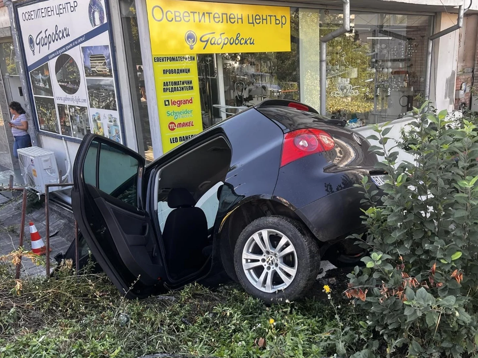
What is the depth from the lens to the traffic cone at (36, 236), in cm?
480.9
